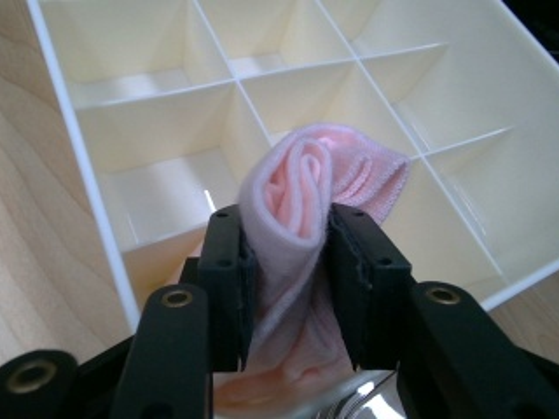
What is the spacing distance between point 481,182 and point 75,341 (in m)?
0.213

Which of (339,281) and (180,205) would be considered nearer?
(339,281)

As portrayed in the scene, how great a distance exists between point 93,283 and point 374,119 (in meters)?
0.145

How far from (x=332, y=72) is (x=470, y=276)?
0.359ft

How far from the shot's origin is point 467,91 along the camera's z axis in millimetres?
208

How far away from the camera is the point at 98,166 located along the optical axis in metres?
0.164

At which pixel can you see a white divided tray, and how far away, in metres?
(89, 184), 0.090 metres

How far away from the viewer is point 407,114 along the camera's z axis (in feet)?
0.789

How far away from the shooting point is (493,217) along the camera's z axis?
21.3 centimetres

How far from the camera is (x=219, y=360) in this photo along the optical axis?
0.248 feet

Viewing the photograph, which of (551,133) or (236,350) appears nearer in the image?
(236,350)

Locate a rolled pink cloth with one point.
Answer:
[311, 187]

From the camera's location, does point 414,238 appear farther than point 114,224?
Yes

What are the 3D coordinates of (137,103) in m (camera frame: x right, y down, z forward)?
(-0.054, -0.040, 0.140)

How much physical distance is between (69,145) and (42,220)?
0.040 metres

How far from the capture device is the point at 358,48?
0.258 metres

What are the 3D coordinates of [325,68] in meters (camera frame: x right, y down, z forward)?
(0.021, -0.065, 0.178)

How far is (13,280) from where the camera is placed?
0.144m

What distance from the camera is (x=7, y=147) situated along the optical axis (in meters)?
0.167
